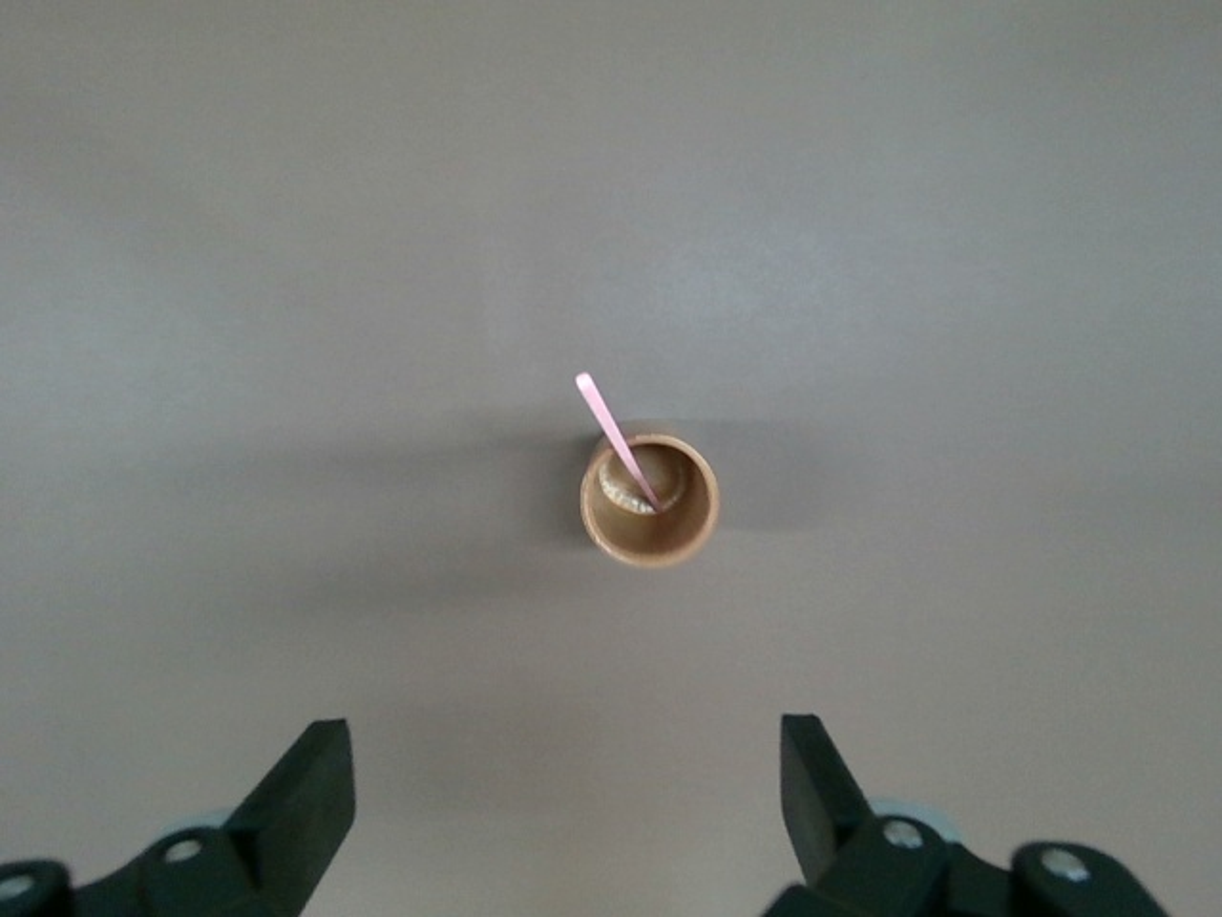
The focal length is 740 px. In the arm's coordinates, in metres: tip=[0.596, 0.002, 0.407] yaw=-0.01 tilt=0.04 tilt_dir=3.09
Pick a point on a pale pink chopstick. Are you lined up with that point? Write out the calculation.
Pale pink chopstick: at (587, 386)
Where the gripper would land: (615, 481)
Error right in the picture ≈ -0.015 m
Error up in the picture ≈ 0.071 m
Picture right, in the arm's axes = (cos(yaw), sin(yaw)) = (cos(-0.01), sin(-0.01)) = (1.000, -0.010)
Picture up, in the arm's axes = (-sin(yaw), cos(yaw)) = (0.010, 1.000)
Move = error right · picture right + error up · picture up = -0.015 · (1.000, -0.010) + 0.071 · (0.010, 1.000) = (-0.014, 0.071) m
Goal = tip + move = (0.596, 0.002) + (-0.014, 0.071) = (0.582, 0.073) m
Length of the move = √((-0.014)² + 0.071²) = 0.072 m
Lined up (within 0.02 m)? 0.072 ≥ 0.02, so no
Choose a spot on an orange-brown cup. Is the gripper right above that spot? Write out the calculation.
Orange-brown cup: at (642, 535)
Where the gripper would land: (615, 481)
Error right in the picture ≈ 0.019 m
Error up in the picture ≈ -0.032 m
Picture right, in the arm's axes = (cos(yaw), sin(yaw)) = (cos(-0.01), sin(-0.01)) = (1.000, -0.010)
Picture up, in the arm's axes = (-sin(yaw), cos(yaw)) = (0.010, 1.000)
Move = error right · picture right + error up · picture up = 0.019 · (1.000, -0.010) + (-0.032) · (0.010, 1.000) = (0.019, -0.032) m
Goal = tip + move = (0.596, 0.002) + (0.019, -0.032) = (0.615, -0.030) m
Length of the move = √(0.019² + (-0.032)²) = 0.037 m
Lined up (within 0.02 m)? 0.037 ≥ 0.02, so no
